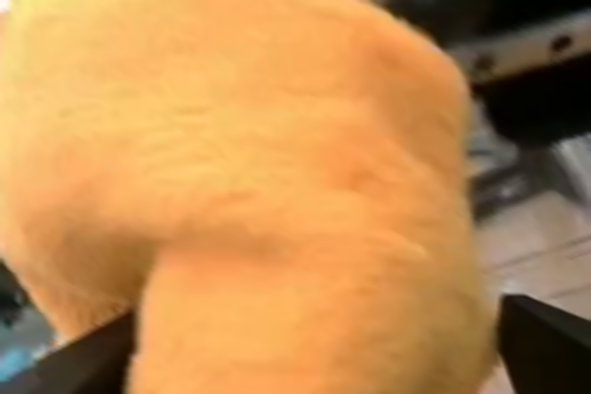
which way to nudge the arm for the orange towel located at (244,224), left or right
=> Left!
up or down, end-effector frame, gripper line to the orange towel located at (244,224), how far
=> That's 30 mm up, gripper frame.
